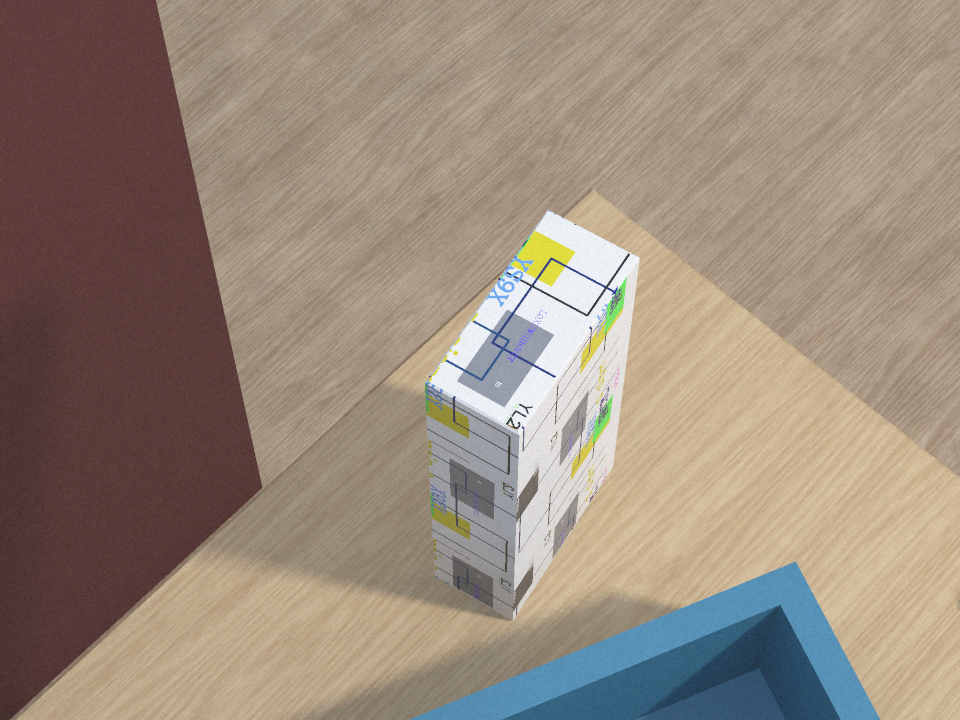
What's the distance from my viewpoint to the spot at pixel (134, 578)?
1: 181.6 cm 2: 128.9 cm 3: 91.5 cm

1

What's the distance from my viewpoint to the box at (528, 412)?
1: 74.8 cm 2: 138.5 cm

1

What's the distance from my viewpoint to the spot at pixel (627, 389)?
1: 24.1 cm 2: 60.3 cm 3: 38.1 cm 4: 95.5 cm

4

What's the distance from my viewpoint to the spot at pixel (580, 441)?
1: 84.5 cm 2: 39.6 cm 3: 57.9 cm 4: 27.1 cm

1

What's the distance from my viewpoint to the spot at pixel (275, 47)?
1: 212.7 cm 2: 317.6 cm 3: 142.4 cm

1

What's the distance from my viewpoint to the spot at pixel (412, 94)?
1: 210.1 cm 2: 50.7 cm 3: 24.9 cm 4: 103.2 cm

1

